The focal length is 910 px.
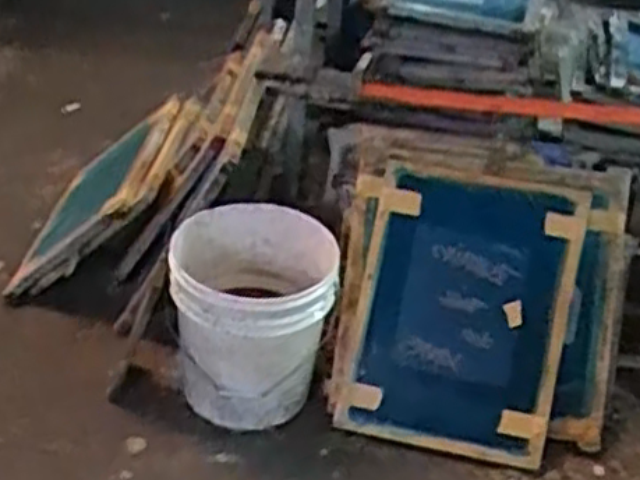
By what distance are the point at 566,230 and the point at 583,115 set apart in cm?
51.1

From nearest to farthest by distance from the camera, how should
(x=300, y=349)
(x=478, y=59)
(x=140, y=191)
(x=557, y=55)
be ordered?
(x=300, y=349) → (x=140, y=191) → (x=478, y=59) → (x=557, y=55)

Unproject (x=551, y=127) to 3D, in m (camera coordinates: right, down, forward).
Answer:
(0.585, -0.284, 2.313)

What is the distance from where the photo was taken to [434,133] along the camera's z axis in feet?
7.192

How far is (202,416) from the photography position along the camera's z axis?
6.127ft

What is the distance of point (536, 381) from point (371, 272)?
1.340ft

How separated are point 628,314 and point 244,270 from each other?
2.807ft

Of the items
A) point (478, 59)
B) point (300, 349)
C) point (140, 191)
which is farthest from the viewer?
point (478, 59)

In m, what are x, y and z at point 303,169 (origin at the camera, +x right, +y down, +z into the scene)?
(-0.047, -0.198, 2.543)

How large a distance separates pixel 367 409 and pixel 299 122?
0.782 meters

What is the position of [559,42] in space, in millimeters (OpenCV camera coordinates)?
(711, -585, 2715)

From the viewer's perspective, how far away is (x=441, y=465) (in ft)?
6.082

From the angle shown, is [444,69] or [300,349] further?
[444,69]

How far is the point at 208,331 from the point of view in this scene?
172.0 cm

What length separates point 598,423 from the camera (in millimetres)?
1900

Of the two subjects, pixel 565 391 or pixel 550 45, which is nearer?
pixel 565 391

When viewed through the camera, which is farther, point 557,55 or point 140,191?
point 557,55

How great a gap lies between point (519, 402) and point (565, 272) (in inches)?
11.13

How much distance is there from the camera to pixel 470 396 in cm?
187.9

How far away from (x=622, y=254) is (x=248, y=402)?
841 millimetres

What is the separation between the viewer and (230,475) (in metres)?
1.816

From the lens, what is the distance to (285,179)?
2.514 metres

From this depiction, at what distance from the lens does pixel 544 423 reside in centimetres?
187.9
